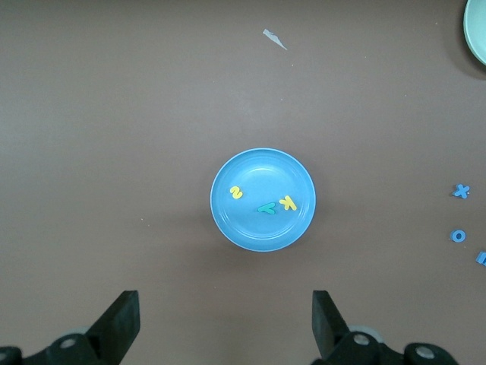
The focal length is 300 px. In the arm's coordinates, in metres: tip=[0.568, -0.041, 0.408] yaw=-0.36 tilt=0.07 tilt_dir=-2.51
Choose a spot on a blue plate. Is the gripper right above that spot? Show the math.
Blue plate: at (262, 190)
Where the gripper would land: (248, 186)
Error right in the image ≈ 0.026 m
Error up in the image ≈ -0.007 m
Image right, in the arm's axes = (cos(yaw), sin(yaw)) = (cos(-0.36), sin(-0.36)) = (0.936, -0.352)
Image up, in the arm's axes = (-sin(yaw), cos(yaw)) = (0.352, 0.936)
Move = error right * image right + error up * image up = 0.026 * (0.936, -0.352) + (-0.007) * (0.352, 0.936) = (0.022, -0.016) m
Goal = tip + move = (0.568, -0.041) + (0.022, -0.016) = (0.590, -0.057) m
Length of the move = sqrt(0.022^2 + (-0.016)^2) = 0.027 m
Lined up (within 0.02 m)? 0.027 >= 0.02, so no
